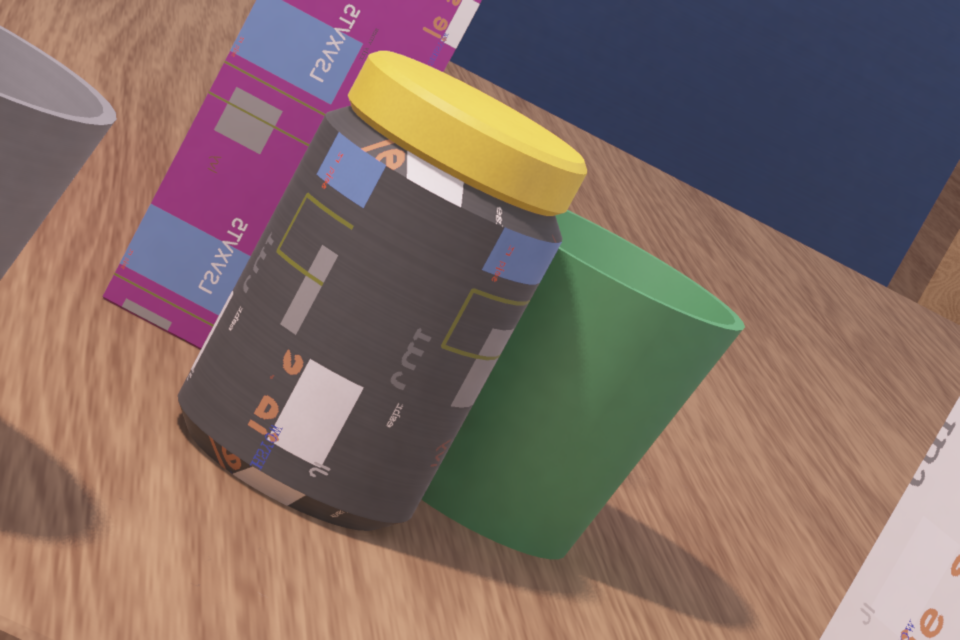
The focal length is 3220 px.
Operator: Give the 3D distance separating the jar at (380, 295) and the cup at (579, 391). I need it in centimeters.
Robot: Around 9.1 cm
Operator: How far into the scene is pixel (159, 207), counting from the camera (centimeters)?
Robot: Around 88.8 cm
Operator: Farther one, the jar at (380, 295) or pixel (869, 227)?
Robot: Pixel (869, 227)
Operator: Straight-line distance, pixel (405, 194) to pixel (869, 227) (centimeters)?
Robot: Around 291.2 cm
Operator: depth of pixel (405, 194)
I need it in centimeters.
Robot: Around 77.1 cm
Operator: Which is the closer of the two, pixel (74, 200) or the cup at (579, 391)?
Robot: The cup at (579, 391)
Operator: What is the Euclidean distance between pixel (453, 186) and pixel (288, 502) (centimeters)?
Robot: Around 8.9 cm
